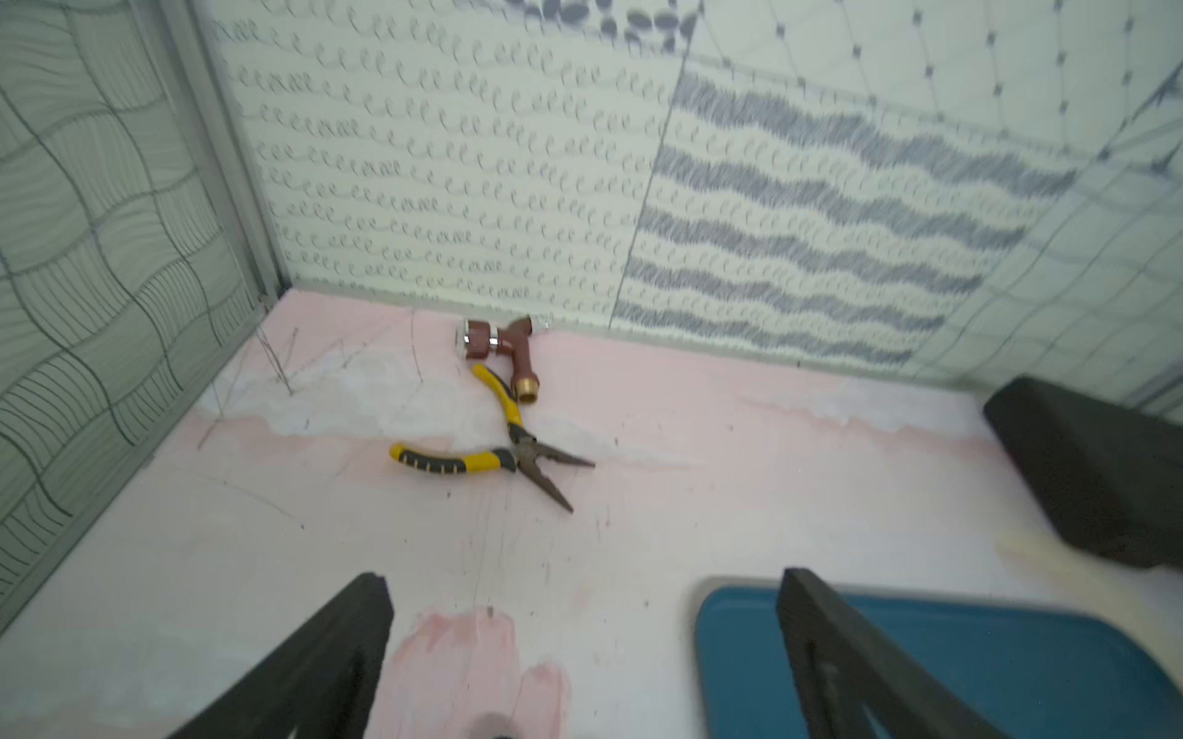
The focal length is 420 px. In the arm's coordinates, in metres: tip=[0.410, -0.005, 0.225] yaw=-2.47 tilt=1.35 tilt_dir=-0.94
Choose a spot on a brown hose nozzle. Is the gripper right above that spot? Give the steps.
Brown hose nozzle: at (506, 350)
Going straight down, the gripper lands: below the image
Gap right in the image ≈ -0.052 m
Gap up in the image ≈ 0.284 m
Image right, in the arm's axes = (cos(yaw), sin(yaw)) = (cos(-2.47), sin(-2.47)) = (-0.783, -0.622)
Image up, in the arm's axes = (-sin(yaw), cos(yaw)) = (0.622, -0.783)
Move = gap right × image right + gap up × image up = -0.052 × (-0.783, -0.622) + 0.284 × (0.622, -0.783) = (0.217, -0.190) m
Goal = tip + move = (0.410, -0.005) + (0.217, -0.190) = (0.627, -0.195) m
Length of the move = √(0.217² + (-0.190)²) = 0.288 m
Lined up (within 0.02 m)? 0.288 ≥ 0.02, so no
